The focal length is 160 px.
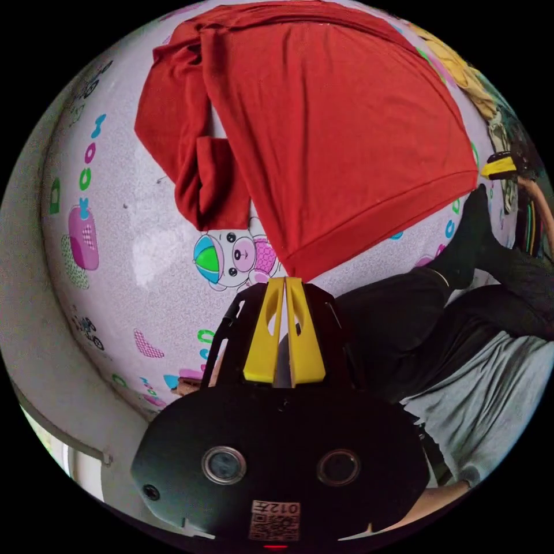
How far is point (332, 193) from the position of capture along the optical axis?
0.563ft

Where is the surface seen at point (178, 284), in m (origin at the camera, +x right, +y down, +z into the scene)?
(-0.149, 0.003, 0.213)

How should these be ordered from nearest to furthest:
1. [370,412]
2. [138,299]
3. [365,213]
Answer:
[370,412]
[365,213]
[138,299]

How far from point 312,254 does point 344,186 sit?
0.315 ft

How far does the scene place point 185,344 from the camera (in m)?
0.276

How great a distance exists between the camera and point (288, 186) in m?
0.166

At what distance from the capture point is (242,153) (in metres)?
0.140

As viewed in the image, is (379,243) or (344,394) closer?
(344,394)

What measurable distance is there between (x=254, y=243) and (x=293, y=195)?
0.074 metres

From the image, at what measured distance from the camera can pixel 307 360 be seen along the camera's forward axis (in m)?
0.067

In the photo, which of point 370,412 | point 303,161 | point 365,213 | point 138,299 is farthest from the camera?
point 138,299

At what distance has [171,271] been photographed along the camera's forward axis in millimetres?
203

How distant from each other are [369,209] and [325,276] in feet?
0.359

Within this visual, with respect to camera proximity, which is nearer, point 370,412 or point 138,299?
point 370,412

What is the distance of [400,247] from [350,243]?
0.330ft

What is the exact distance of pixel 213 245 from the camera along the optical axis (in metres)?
0.192

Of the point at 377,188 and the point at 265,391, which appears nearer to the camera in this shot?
the point at 265,391

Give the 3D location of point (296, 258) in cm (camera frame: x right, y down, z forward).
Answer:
(2.2, -3.0, 20.6)

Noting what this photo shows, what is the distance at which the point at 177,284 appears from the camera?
8.42 inches

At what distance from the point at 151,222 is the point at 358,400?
0.859 feet

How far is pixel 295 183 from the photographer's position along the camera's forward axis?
16.5 cm

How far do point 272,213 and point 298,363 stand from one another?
161 millimetres

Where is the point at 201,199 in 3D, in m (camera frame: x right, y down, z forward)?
(-0.079, -0.084, 0.143)
